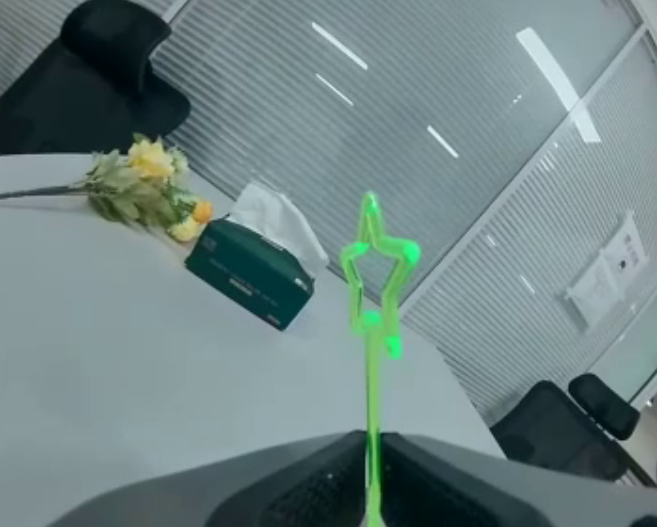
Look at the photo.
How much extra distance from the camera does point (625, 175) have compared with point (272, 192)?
Approximately 0.381 metres.
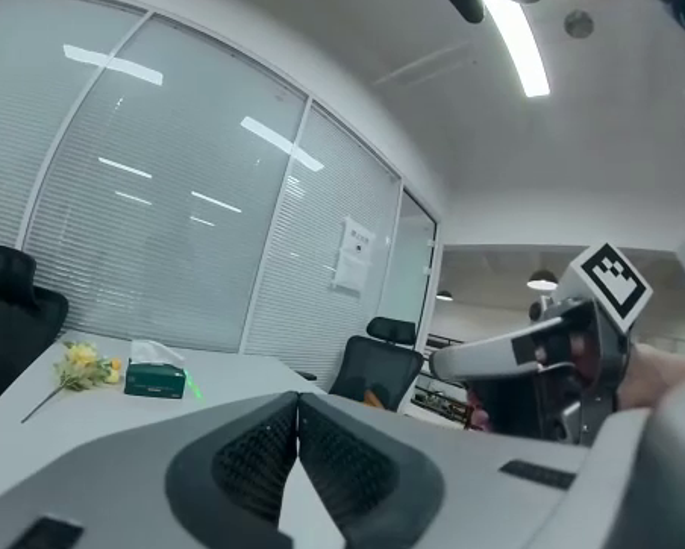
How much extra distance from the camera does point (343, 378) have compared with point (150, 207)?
Approximately 0.672 metres.
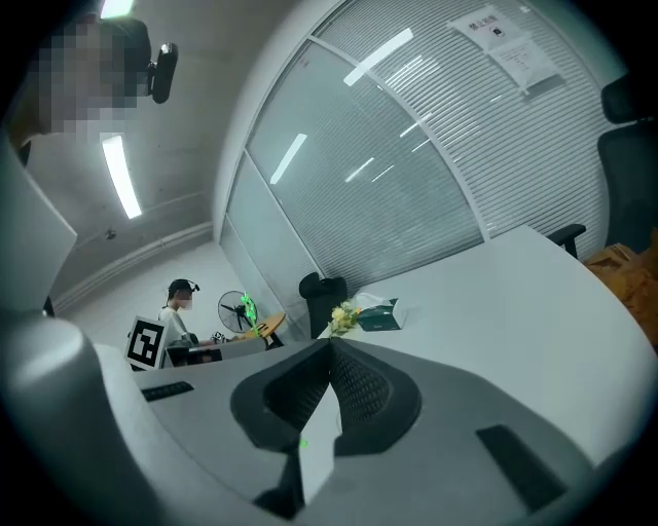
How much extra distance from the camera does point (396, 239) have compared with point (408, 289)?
Approximately 0.161 metres.
